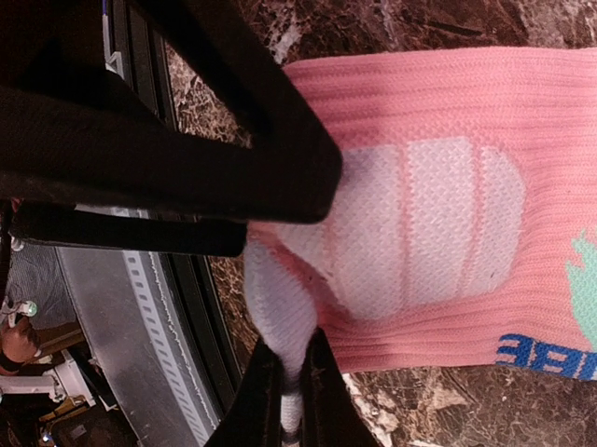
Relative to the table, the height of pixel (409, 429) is 0.000 metres.
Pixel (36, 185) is 0.095 metres above the table.
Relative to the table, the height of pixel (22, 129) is 0.097 metres.
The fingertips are 0.046 metres off the table.
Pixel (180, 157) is 0.076 metres above the table.
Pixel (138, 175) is 0.082 metres above the table.
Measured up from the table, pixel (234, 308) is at 0.000 metres.
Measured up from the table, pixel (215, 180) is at 0.071 metres.
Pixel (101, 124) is 0.086 metres above the table.
